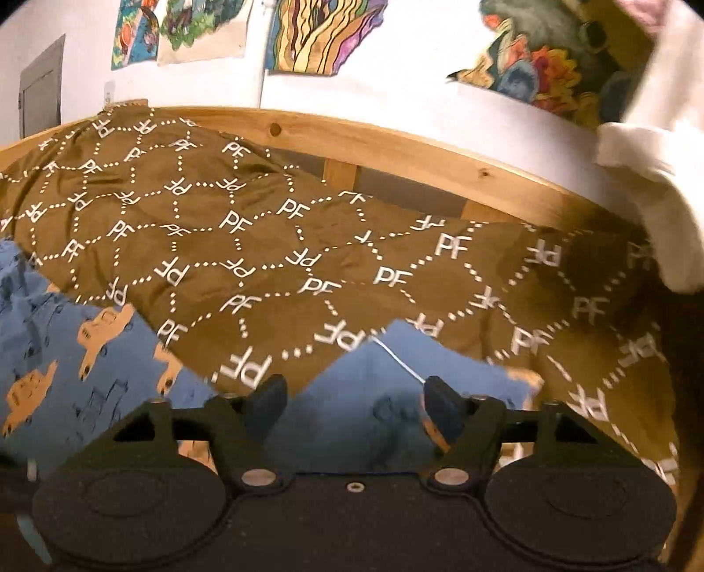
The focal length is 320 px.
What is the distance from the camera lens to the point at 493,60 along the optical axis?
12.15 inches

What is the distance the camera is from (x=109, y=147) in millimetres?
336

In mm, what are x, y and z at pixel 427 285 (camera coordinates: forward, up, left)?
(308, 16, -68)

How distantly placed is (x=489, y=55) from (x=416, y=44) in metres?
0.10

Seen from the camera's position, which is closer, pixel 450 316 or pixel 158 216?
pixel 450 316

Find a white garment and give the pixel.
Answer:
[660, 198]

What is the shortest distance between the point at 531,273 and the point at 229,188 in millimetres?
356

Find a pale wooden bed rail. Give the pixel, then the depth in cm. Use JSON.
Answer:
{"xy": [396, 149], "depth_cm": 36.4}

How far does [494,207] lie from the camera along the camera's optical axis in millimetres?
347

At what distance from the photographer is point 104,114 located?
0.32 m

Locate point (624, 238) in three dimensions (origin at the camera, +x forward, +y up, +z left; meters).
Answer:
(0.217, 0.057, -0.240)

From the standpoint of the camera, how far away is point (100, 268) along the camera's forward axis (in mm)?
282

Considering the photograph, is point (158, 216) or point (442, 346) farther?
point (158, 216)

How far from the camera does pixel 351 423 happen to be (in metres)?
0.18

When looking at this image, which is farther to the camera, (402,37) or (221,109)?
(221,109)

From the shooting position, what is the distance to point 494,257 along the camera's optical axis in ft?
0.98

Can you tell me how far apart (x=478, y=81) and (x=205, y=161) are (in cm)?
37.0

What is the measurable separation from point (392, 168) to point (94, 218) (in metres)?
0.38

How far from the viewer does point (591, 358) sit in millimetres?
199
